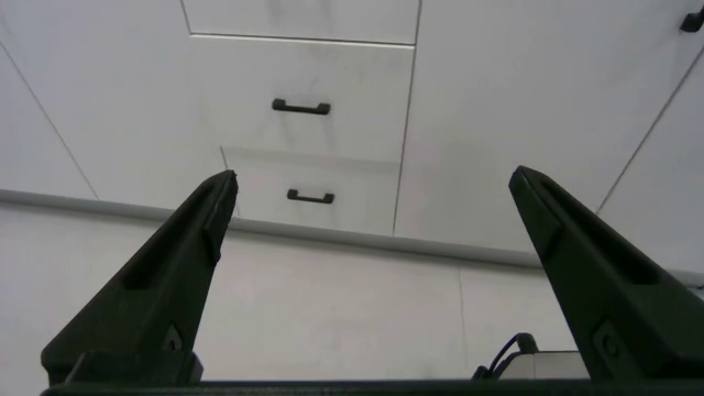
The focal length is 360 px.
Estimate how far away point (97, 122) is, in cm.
73.9
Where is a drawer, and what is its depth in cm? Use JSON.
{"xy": [380, 21], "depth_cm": 52.8}
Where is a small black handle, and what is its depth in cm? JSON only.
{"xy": [279, 106], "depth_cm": 61.9}
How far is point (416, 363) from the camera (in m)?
0.692
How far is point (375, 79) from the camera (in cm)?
57.9
